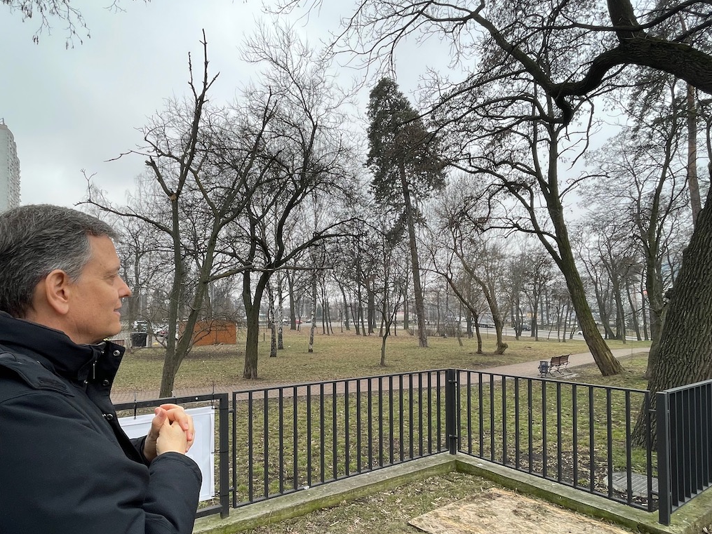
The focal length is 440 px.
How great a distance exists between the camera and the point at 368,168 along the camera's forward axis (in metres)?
22.8

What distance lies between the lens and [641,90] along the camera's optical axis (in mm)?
10086

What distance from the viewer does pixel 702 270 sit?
534 cm

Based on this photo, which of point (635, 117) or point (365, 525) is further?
point (635, 117)

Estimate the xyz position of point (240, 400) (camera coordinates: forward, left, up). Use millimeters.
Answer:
(10379, 2858, -3296)

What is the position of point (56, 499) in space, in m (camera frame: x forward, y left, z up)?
(0.72, 0.54, -0.42)

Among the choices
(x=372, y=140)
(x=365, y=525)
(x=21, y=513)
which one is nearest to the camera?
(x=21, y=513)

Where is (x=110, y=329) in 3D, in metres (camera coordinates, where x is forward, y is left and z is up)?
(1.16, 0.68, -0.17)

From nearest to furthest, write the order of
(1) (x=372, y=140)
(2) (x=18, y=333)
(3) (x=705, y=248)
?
(2) (x=18, y=333)
(3) (x=705, y=248)
(1) (x=372, y=140)

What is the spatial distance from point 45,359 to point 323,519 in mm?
3309

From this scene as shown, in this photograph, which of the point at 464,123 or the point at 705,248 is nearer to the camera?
the point at 705,248

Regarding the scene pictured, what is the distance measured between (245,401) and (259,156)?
571 cm

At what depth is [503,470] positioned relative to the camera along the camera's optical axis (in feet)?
15.0

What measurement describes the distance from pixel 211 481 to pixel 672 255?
30.3 meters

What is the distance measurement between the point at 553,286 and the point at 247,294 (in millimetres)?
32768

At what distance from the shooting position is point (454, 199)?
2177cm

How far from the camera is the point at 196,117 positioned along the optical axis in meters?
6.78

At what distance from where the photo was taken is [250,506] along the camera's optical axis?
11.7 feet

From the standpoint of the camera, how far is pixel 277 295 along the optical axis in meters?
23.5

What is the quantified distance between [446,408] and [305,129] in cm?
871

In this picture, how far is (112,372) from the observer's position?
1.20 m

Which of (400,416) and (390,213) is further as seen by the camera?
(390,213)

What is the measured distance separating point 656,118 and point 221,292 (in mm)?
18385
